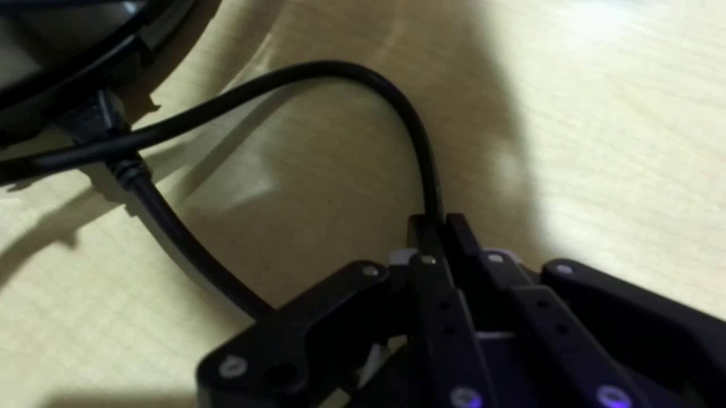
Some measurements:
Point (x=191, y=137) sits 7.4 inches from the camera.
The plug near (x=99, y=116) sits 6.2 inches from the camera.
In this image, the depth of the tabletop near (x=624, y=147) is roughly 7.6 inches.
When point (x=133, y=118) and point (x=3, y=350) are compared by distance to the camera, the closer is point (x=3, y=350).
